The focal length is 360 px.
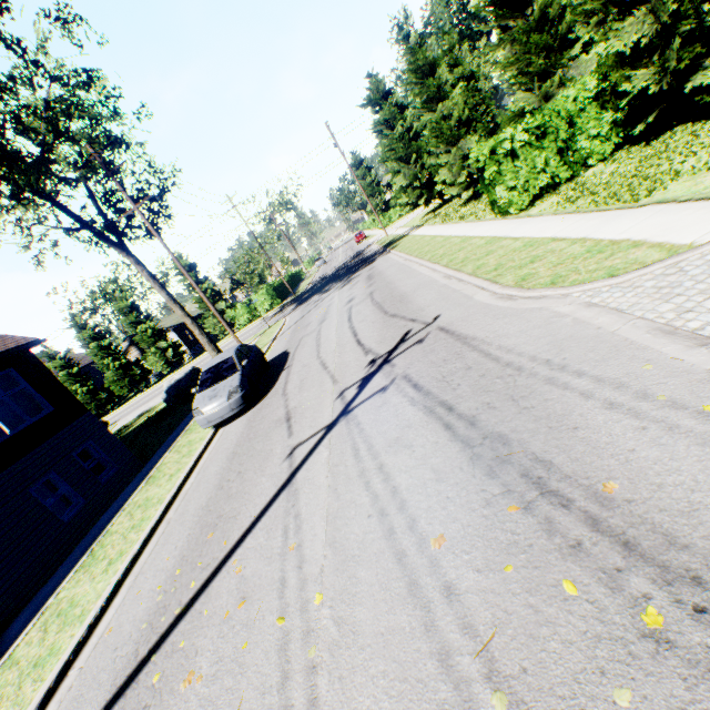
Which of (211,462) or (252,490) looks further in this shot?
(211,462)

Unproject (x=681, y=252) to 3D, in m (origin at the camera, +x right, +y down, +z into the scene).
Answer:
(4.76, -1.50, 5.18)

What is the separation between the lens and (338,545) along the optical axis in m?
4.17

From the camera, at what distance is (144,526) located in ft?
25.1

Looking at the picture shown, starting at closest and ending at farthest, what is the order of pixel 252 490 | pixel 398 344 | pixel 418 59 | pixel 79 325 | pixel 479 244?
1. pixel 252 490
2. pixel 398 344
3. pixel 479 244
4. pixel 418 59
5. pixel 79 325

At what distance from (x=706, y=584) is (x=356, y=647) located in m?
2.56

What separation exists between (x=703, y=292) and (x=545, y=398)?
2.33 m

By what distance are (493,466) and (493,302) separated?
478cm

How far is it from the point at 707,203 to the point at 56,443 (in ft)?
63.8

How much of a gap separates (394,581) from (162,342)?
1734 inches

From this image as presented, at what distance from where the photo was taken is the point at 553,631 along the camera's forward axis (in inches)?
94.6

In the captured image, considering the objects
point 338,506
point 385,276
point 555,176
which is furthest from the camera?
point 385,276

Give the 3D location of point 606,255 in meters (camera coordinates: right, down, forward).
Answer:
(4.53, -1.79, 6.40)

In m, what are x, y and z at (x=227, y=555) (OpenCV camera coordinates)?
(-1.88, 2.96, 5.25)

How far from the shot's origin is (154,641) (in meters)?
4.55

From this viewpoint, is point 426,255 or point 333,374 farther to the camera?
point 426,255

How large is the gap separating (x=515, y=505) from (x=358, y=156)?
59.9 meters

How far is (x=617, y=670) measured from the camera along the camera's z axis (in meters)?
2.09

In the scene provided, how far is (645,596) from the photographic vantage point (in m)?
2.29

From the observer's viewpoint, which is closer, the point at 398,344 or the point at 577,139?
the point at 398,344

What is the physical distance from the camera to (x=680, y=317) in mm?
4191

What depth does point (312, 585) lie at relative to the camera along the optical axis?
3891 mm

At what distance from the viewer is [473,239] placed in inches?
537
